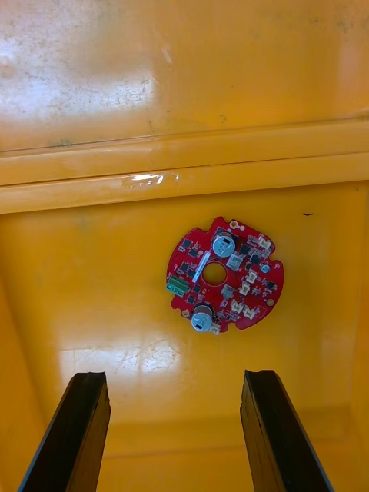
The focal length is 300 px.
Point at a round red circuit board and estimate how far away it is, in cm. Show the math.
Location: (224, 274)
Endpoints: (183, 237), (266, 315)
Apparent size = sqrt((266 - 183)^2 + (315 - 237)^2) = 114 px
Real size ≈ 9.3 cm
Depth = focal length * real size / apparent size = 300 * 9.3 / 114 = 24.5 cm
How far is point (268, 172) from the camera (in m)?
0.163
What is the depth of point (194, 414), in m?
0.295
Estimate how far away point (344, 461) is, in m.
0.291
